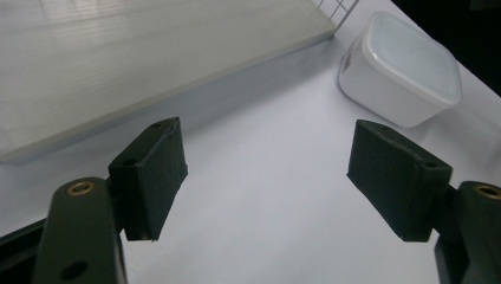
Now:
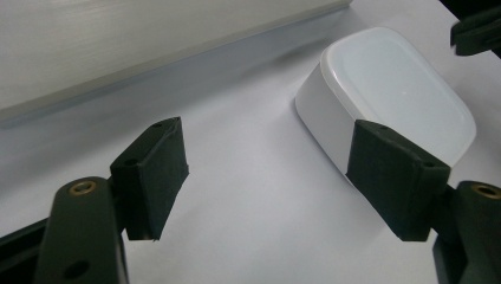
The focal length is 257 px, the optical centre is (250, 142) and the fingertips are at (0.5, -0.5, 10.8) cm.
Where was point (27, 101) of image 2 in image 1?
[40, 139]
